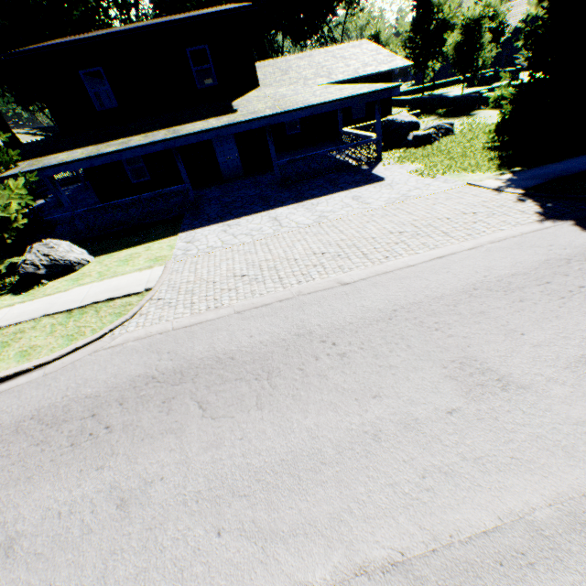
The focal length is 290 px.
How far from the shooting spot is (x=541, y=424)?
3365 millimetres

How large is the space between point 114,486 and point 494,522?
424 cm

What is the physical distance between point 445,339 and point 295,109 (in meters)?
11.0

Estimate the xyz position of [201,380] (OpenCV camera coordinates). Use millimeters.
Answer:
(-1505, 1444, 4840)

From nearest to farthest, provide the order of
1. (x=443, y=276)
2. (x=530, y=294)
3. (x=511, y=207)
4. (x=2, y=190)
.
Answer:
(x=530, y=294) → (x=443, y=276) → (x=511, y=207) → (x=2, y=190)

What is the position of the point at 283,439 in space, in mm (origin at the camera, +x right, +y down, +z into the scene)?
(-123, 1887, 3762)

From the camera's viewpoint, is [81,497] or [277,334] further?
[277,334]

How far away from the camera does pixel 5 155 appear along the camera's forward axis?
11.0 meters

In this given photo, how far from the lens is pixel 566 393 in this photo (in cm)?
360

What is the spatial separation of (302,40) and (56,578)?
2710 inches

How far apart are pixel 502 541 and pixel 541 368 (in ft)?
7.50

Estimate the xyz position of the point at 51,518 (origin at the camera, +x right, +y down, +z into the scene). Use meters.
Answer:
(-2.88, 2.69, 3.50)

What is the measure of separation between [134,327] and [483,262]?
7583mm

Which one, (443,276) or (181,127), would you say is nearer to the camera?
(443,276)

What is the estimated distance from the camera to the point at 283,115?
38.7 feet

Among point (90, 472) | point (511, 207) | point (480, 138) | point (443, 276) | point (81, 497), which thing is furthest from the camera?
point (480, 138)

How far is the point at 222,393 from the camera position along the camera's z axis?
14.9 ft

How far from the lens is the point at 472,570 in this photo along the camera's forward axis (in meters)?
2.52

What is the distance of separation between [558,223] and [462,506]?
690 centimetres

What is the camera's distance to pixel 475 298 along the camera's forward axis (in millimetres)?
5219

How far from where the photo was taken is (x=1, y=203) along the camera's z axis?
978 centimetres

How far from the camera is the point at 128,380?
5.15m

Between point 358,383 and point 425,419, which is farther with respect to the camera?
point 358,383
